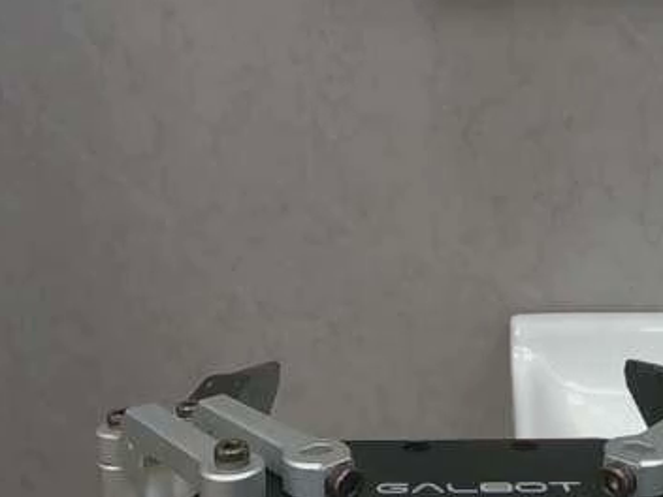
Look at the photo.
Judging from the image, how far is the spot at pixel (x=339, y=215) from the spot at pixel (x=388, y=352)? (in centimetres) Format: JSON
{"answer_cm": 12.6}
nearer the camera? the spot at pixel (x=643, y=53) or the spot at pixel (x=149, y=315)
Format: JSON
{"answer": "spot at pixel (x=643, y=53)"}
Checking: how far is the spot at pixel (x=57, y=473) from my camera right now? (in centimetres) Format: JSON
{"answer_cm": 74.2}
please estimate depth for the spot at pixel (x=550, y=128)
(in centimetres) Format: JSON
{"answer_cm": 53.0}
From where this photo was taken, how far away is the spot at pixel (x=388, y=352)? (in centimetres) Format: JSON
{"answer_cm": 62.6}
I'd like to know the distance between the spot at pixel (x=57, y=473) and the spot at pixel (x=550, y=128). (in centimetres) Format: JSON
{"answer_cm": 55.5}
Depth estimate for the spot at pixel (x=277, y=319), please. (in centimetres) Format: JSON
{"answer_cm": 63.5}
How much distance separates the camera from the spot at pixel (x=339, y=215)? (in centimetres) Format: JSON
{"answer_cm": 59.0}
